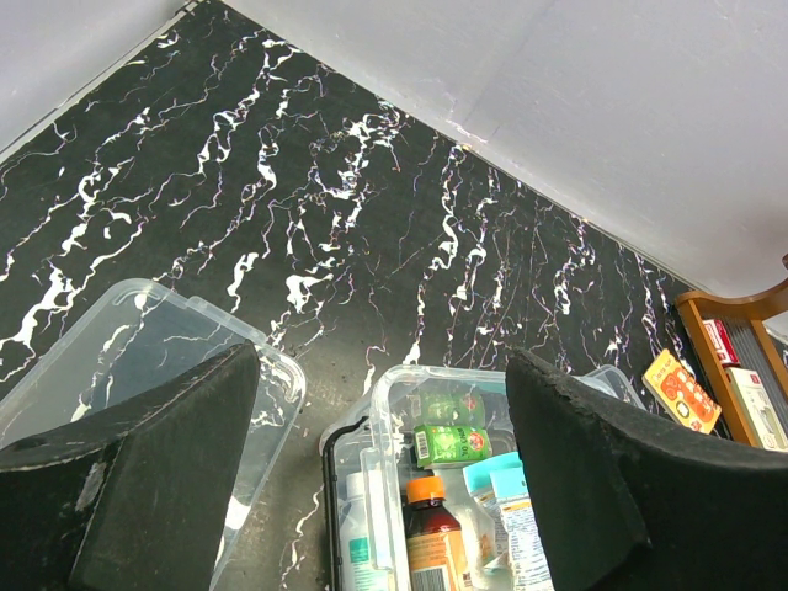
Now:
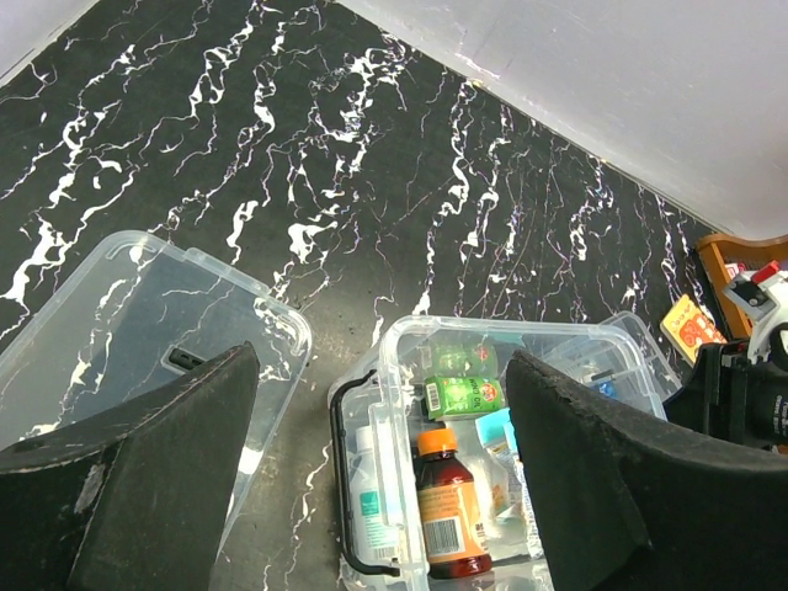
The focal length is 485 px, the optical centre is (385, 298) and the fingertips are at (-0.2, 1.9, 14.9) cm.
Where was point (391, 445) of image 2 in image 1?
[381, 490]
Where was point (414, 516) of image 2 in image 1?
[402, 562]
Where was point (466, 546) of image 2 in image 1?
out of view
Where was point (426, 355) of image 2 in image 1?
[416, 403]
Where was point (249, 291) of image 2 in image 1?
[247, 338]
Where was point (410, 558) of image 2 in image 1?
out of view
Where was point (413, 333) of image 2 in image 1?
[403, 381]
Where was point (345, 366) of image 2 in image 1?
[337, 413]
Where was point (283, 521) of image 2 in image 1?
[272, 568]
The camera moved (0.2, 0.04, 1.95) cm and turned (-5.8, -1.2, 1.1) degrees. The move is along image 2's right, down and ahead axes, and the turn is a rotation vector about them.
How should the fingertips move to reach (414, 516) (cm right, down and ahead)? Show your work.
In image 1: (402, 562)
Lens distortion: small, but the shift is too small to rely on once the turn is undone
Estimated depth ≈ 24.6 cm
Right of the camera = (x - centre x) * depth / focal length = (414 - 385) * 24.6 / 485 = 1.5 cm
Down from the camera = (y - centre y) * depth / focal length = (516 - 298) * 24.6 / 485 = 11.1 cm
From the fingertips = (right, down, depth) - fingertips = (1.5, 11.1, 24.6) - (-0.2, 1.9, 14.9) = (1.7, 9.2, 9.7) cm
Would closing now pinch that exact spot? no
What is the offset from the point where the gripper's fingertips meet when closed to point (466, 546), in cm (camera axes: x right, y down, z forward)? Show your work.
In image 1: out of view, so can't triangulate
Estimated depth ≈ 32.4 cm
Right of the camera ≈ 5.5 cm
Down from the camera ≈ 16.7 cm
From the fingertips = (right, down, depth) - fingertips = (5.5, 16.7, 32.4) - (-0.2, 1.9, 14.9) = (5.7, 14.8, 17.5) cm
Would closing now pinch that exact spot? no
